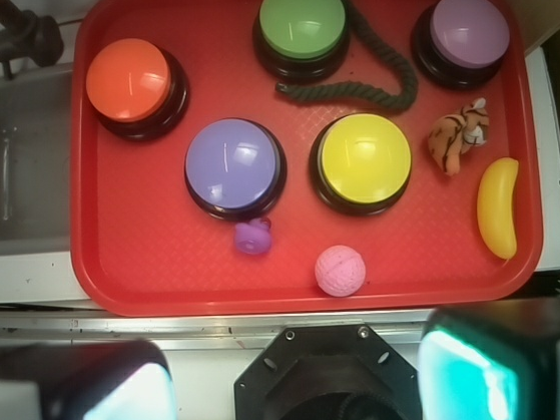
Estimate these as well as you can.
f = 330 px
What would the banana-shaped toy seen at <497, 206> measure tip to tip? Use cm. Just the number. 8.6
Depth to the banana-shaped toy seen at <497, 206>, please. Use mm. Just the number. 280
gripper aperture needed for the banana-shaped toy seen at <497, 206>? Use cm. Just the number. 3.0
